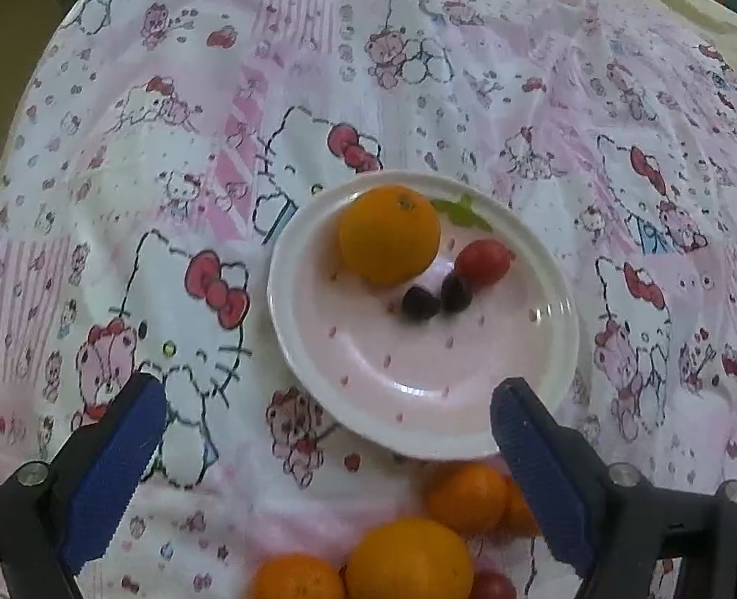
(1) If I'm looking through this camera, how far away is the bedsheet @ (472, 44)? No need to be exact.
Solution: Approximately 44 cm.
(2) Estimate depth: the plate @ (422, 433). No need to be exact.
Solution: I'd say 24 cm.
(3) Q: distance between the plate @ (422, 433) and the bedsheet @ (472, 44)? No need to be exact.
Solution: Roughly 42 cm in a straight line.
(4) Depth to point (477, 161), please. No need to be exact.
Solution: 35 cm.
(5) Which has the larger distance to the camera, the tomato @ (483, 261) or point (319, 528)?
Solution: The tomato @ (483, 261) is deeper.
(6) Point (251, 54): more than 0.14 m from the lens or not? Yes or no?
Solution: Yes.
